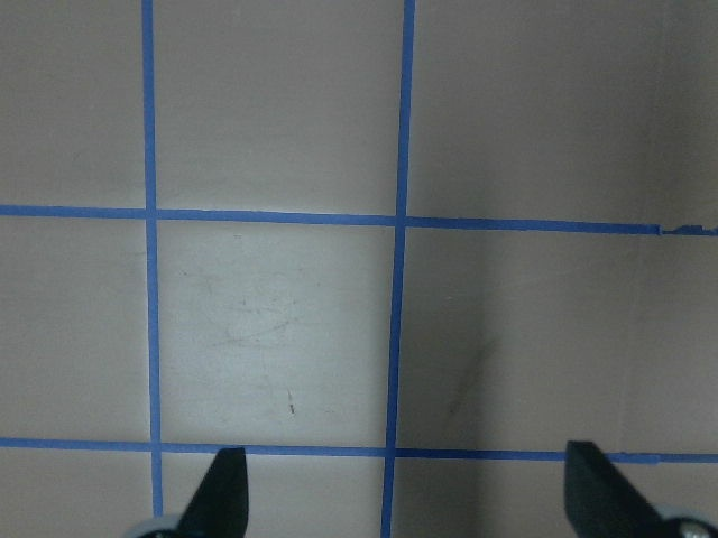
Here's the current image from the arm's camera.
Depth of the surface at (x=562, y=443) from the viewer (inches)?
Depth: 21.3 in.
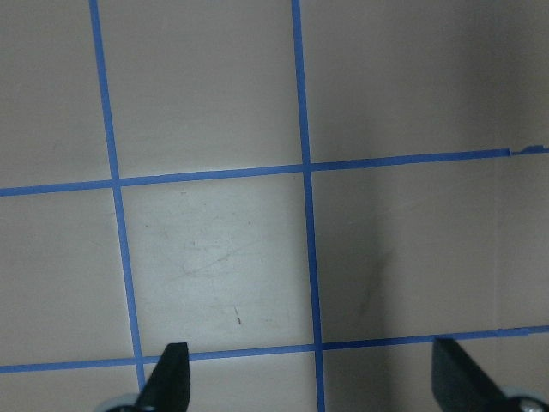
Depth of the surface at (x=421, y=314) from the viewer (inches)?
Depth: 20.7 in.
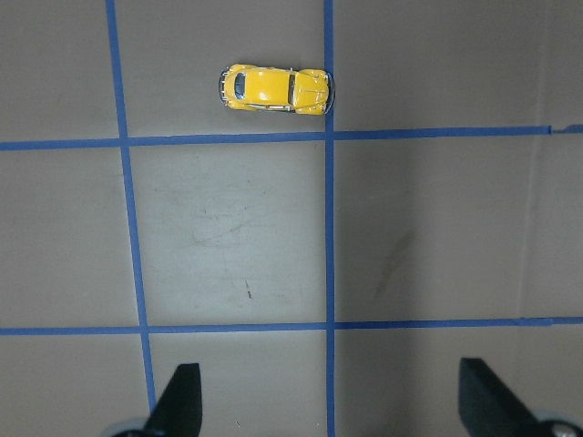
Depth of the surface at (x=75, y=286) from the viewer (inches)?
Depth: 20.9 in.
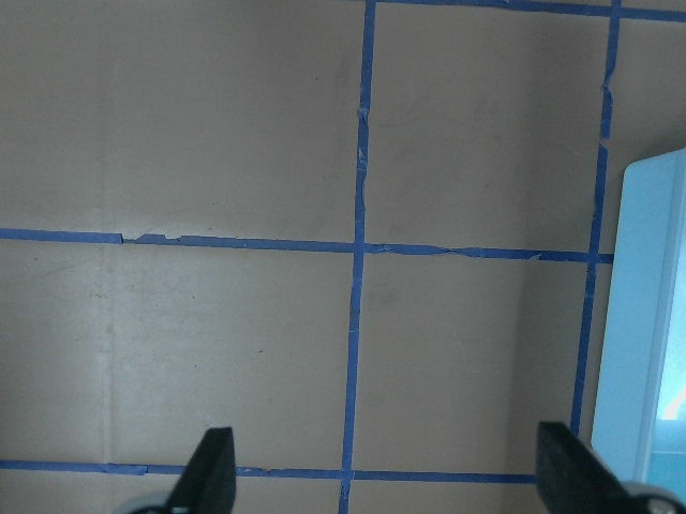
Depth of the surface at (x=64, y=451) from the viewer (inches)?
Depth: 20.2 in.
